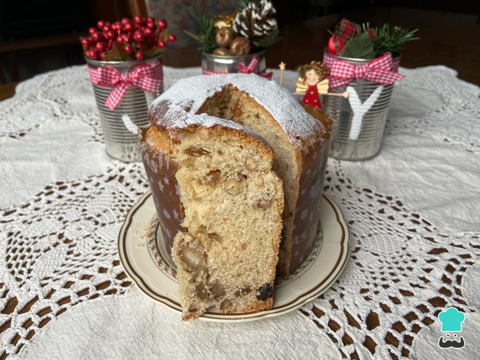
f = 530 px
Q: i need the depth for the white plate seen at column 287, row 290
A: 39.0 centimetres
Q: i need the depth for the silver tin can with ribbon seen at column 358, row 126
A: 54.1 centimetres
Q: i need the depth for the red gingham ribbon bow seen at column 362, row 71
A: 50.4 centimetres
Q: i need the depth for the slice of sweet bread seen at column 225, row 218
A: 36.2 centimetres
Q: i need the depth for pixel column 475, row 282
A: 40.1 centimetres
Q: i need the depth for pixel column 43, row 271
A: 41.9 centimetres
